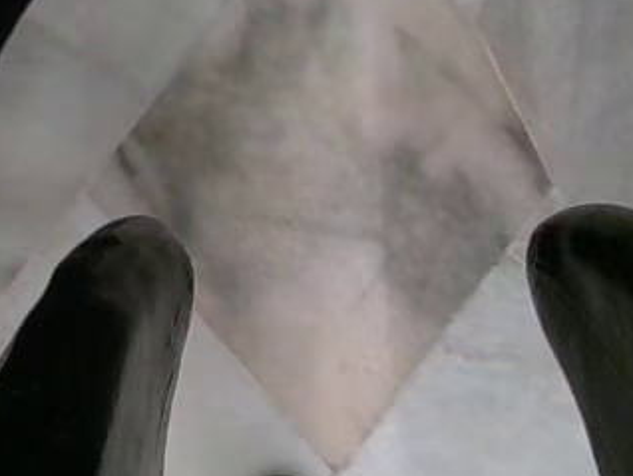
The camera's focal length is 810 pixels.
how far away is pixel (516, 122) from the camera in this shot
approx. 69 cm

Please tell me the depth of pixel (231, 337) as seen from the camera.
approx. 66 cm

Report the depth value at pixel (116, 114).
approx. 68 cm

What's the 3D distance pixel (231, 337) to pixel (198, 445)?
approx. 9 cm

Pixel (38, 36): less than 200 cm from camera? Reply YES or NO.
YES

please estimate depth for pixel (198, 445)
approx. 64 cm

